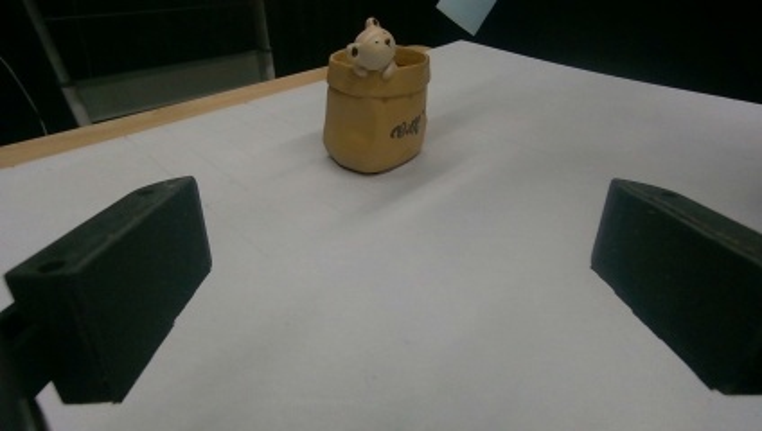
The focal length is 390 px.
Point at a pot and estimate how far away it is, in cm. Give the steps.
Position in the image: (376, 110)
Opposite edges: (325, 106), (424, 112)
Span in pixels = √((424 − 325)² + (112 − 106)²) = 99 px
Actual span ≈ 7.4 cm
Distance from the camera = focal length × actual span ÷ span in pixels = 390 × 7.4 ÷ 99 = 29.2 cm
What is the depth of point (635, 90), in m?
0.482
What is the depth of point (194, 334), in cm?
17.9
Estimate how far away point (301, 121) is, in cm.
38.1
